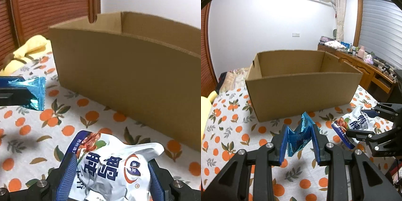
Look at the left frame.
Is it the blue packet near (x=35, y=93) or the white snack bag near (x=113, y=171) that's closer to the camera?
The white snack bag

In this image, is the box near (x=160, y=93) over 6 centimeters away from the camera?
Yes

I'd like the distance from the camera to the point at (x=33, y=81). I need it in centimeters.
Approx. 14.0 centimeters

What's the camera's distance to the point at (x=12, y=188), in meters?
Approx. 0.133 meters

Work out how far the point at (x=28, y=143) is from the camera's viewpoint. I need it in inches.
Approx. 7.3 inches

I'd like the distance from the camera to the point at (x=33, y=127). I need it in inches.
Approx. 8.2 inches

